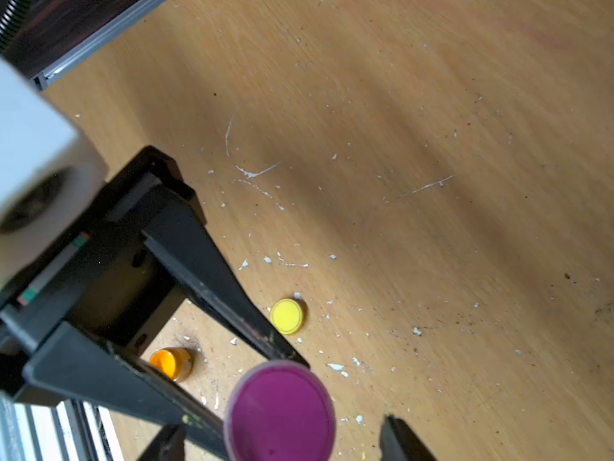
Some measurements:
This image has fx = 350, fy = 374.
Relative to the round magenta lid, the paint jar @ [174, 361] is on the left in the image.
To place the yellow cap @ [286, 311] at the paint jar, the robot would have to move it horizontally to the left in the image.
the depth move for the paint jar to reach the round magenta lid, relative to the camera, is closer
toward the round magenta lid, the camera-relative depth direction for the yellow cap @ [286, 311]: closer
